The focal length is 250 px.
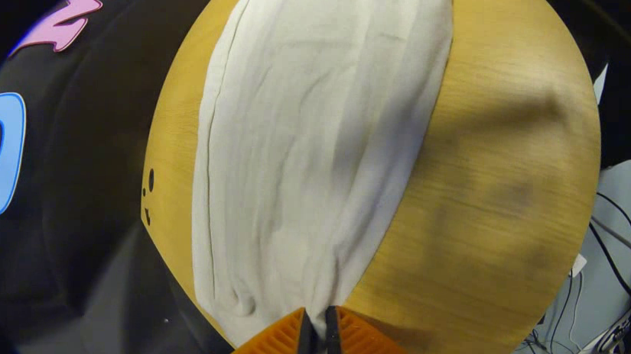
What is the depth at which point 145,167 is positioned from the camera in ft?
1.805

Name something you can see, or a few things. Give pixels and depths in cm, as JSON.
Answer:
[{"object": "desk", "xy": [494, 178], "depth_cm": 8.5}]

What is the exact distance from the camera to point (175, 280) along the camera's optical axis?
541 mm

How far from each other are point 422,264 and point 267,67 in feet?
0.657

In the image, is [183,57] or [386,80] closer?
[386,80]

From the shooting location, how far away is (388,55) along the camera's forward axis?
0.375 ft

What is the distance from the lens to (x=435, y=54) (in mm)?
98

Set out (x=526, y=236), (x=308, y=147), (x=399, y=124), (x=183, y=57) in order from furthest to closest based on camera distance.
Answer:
1. (x=183, y=57)
2. (x=308, y=147)
3. (x=399, y=124)
4. (x=526, y=236)

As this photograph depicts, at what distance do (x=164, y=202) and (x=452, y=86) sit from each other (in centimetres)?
46.5

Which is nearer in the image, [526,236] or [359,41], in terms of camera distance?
[526,236]

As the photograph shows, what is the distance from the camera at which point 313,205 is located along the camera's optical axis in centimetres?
14.9

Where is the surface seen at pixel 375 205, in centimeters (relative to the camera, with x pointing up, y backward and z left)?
(-1.5, -11.8, -3.0)

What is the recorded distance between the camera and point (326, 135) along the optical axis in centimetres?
14.5

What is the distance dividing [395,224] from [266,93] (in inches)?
5.85

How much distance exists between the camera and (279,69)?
177 millimetres

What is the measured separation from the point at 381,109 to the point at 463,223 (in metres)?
0.074

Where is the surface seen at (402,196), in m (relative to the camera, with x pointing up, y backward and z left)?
(-0.010, -0.114, -0.042)

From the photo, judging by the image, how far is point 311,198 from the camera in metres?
0.150
